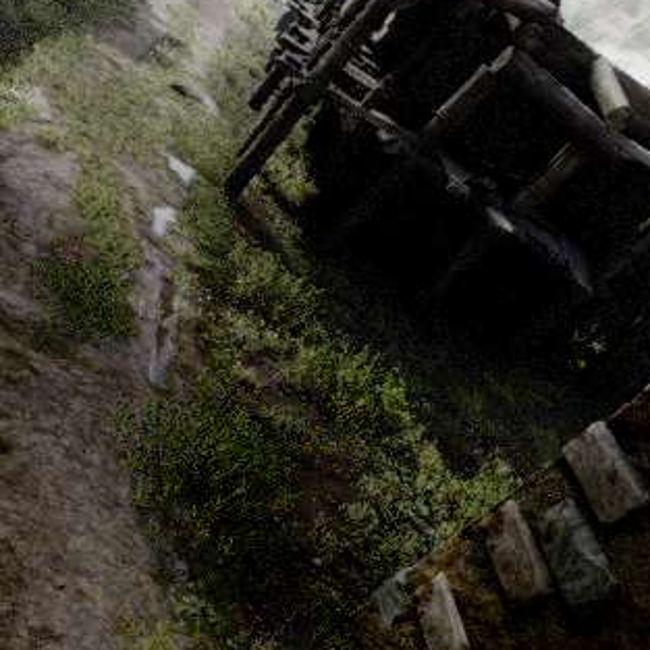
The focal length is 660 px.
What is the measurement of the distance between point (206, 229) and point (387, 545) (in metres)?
6.05

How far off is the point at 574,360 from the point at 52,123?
1470 cm

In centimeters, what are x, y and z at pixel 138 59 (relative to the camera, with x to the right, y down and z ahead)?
(-478, -673, 1632)

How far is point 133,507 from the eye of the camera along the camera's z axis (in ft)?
18.6

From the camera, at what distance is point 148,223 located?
33.1ft

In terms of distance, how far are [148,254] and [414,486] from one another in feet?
16.2

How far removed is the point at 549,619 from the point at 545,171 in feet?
34.3

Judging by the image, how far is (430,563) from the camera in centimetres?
583

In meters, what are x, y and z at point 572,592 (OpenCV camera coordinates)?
(1.55, 1.75, 4.69)

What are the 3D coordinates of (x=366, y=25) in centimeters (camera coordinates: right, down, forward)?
(63, -533, 1231)

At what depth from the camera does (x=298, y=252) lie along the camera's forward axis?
13795 mm

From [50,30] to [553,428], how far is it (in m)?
14.0

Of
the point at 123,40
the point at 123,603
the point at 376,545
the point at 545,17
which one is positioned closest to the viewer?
the point at 123,603

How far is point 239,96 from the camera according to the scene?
65.3 feet

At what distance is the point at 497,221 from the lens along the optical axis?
1329 cm

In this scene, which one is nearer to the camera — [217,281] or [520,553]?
[520,553]

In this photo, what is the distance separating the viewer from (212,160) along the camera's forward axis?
1393 centimetres

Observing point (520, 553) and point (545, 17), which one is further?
point (545, 17)

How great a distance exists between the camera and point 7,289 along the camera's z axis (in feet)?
22.5

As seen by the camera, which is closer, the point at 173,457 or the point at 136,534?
the point at 136,534

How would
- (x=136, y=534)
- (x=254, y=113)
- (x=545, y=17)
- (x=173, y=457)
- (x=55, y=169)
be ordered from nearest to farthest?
(x=136, y=534) → (x=173, y=457) → (x=55, y=169) → (x=545, y=17) → (x=254, y=113)

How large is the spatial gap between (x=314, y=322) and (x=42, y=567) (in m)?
7.66

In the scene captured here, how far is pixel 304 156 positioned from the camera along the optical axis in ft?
60.7
